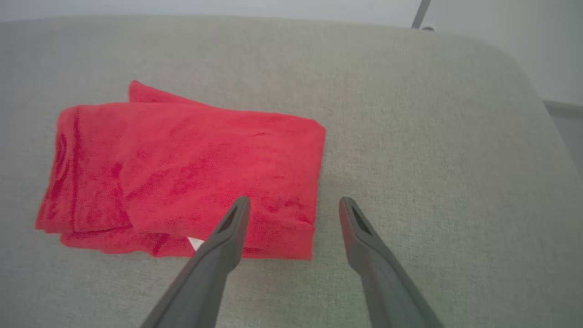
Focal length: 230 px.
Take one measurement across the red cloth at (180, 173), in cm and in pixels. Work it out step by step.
Physical size ≈ 20.8 cm
Edge pixels: (54, 159), (316, 190)
Apparent size = √((316 − 54)² + (190 − 159)²) = 264 px
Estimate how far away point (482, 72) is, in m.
0.296
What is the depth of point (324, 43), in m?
0.319
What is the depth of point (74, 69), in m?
0.285
